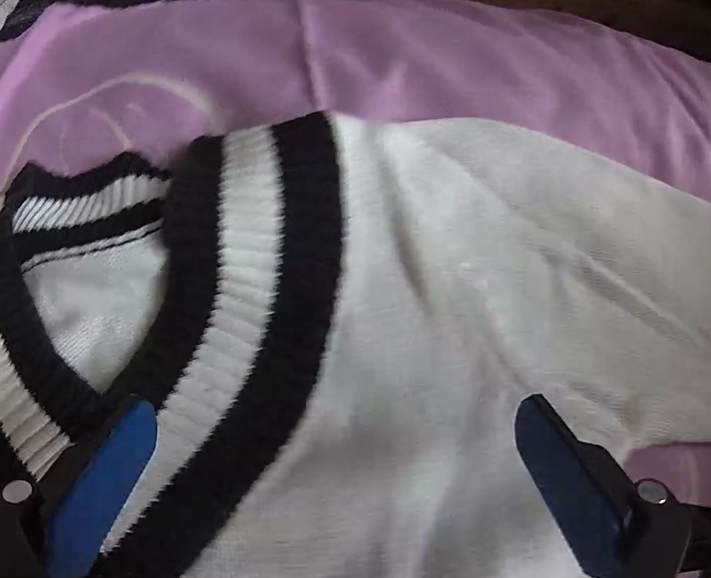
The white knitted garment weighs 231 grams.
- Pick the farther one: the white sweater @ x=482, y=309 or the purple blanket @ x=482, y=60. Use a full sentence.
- Given the white sweater @ x=482, y=309 and the purple blanket @ x=482, y=60, the farther one from the lens is the purple blanket.
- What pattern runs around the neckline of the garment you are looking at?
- It has ribbed black and white stripes.
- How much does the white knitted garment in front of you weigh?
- 231 grams
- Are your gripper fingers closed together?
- No, they're apart.
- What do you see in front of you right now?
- A white knitted garment with a dark-trimmed V-neck lies on purple fabric, with my two gripper fingers in view at the bottom.
